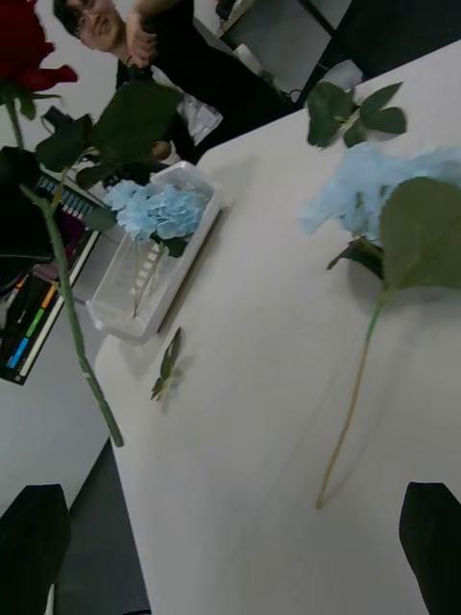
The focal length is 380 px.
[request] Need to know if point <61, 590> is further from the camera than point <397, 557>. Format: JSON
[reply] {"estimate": true}
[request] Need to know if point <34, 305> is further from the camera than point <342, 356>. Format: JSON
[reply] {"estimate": true}
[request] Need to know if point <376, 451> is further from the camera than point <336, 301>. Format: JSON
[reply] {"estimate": false}
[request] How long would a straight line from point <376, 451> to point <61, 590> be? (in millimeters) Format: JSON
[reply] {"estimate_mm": 3036}
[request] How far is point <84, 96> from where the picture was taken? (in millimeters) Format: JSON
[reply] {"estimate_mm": 2058}
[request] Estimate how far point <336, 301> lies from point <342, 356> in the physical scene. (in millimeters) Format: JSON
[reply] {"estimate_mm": 64}
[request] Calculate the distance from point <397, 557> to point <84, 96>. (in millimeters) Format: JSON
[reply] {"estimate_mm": 2421}
